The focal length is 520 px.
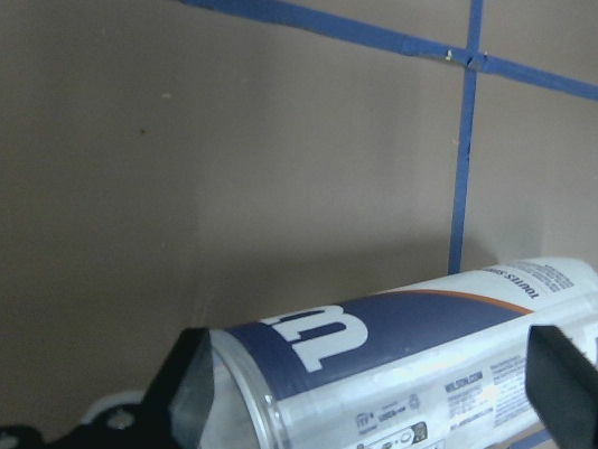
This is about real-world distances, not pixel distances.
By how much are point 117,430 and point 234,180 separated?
11.9 cm

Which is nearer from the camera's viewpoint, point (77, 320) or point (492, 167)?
point (77, 320)

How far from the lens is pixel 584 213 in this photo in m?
0.349

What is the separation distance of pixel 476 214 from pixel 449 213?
22 millimetres

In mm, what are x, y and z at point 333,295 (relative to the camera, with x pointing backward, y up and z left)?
(-238, -32, -16)

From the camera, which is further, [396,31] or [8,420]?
[396,31]

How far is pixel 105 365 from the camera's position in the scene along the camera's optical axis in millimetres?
186

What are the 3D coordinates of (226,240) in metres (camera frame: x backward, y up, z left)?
(-0.206, -0.006, 0.028)

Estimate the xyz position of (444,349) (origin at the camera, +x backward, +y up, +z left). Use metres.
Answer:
(-0.185, -0.045, -0.052)

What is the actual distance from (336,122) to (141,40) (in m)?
0.086

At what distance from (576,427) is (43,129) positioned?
0.550ft

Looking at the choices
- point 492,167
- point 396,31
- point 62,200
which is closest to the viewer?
point 62,200

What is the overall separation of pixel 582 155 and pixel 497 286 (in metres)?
0.171

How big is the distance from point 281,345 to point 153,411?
0.059 metres

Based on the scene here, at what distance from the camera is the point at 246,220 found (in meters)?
0.209

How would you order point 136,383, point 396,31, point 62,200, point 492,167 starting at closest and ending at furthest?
point 62,200, point 136,383, point 396,31, point 492,167

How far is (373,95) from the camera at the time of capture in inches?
9.28

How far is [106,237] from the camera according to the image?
181mm

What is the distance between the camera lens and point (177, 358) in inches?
5.06

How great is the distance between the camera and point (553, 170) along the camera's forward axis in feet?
1.058

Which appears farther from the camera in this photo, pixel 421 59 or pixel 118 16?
pixel 421 59

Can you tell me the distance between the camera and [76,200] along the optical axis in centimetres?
17.4

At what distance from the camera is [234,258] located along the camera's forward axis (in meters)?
0.208
